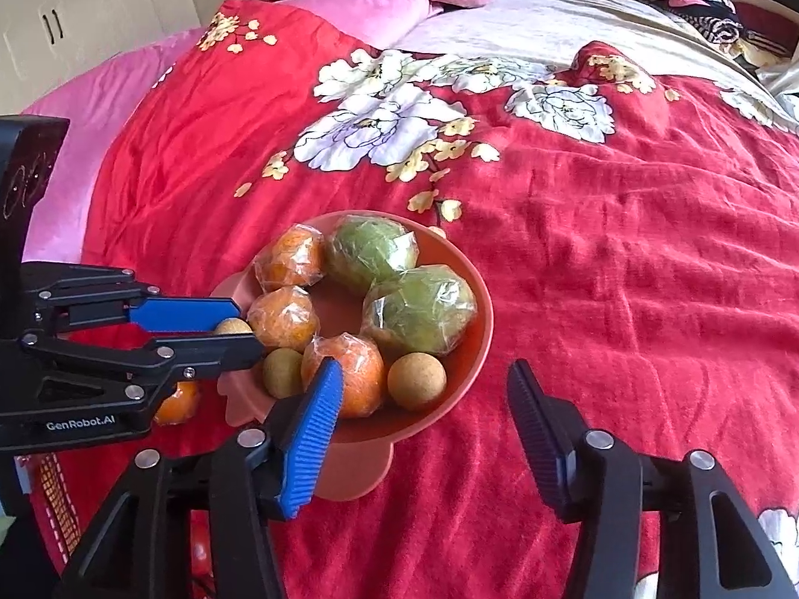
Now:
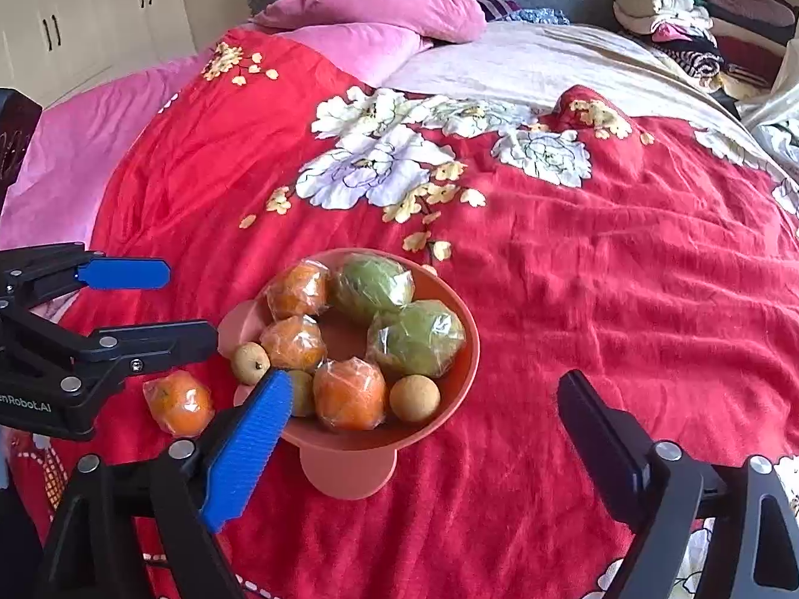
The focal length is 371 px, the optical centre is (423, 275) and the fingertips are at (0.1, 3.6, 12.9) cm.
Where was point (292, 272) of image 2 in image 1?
[281, 238]
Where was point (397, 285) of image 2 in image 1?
[398, 248]
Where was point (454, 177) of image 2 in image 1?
[464, 132]
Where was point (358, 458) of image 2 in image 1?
[350, 452]
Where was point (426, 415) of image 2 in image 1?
[429, 400]
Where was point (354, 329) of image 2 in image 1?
[349, 301]
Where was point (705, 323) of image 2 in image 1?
[748, 293]
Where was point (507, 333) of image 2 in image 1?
[526, 303]
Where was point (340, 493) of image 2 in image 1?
[328, 492]
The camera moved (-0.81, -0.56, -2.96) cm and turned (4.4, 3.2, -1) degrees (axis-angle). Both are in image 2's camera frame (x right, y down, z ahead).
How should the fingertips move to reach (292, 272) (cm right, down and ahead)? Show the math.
Match in image 1: (281, 238)
Lens distortion: small
With the camera's turn undone = (281, 238) rotated by (-4.4, -3.2, 1) degrees = (258, 263)
Parallax in x = 258 - 292 = -34 px
Pixels from centre = 258 - 423 = -165 px
Depth = (focal length × move right - pixels from centre × move ahead) / parallax = (371 × (-0.81) - (-165) × (-2.96)) / (-34) = (-300.51 - 488.4) / (-34) = -788.91 / (-34) = 23.2 cm
Right of the camera ≈ -8.6 cm
Down from the camera ≈ -0.2 cm
Offset = (right, down, depth) - fingertips = (-8.6, -0.2, 23.2) - (0.1, 3.6, 12.9) = (-8.7, -3.8, 10.3) cm
Between the fingers? no
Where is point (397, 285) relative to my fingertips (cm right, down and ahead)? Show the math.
Match in image 1: (398, 248)
Lens distortion: small
With the camera's turn undone = (398, 248) rotated by (-4.4, -3.2, 1) degrees = (377, 276)
Parallax in x = 377 - 397 = -20 px
Pixels from centre = 377 - 423 = -46 px
Depth = (focal length × move right - pixels from centre × move ahead) / parallax = (371 × (-0.81) - (-46) × (-2.96)) / (-20) = (-300.51 - 136.16) / (-20) = -436.67 / (-20) = 21.8 cm
Right of the camera = (x - centre x) × depth / focal length = (397 - 423) × 21.8 / 371 = -1.5 cm
Down from the camera = (y - centre y) × depth / focal length = (285 - 275) × 21.8 / 371 = 0.6 cm
Offset = (right, down, depth) - fingertips = (-1.5, 0.6, 21.8) - (0.1, 3.6, 12.9) = (-1.6, -3.0, 8.9) cm
Between the fingers? no
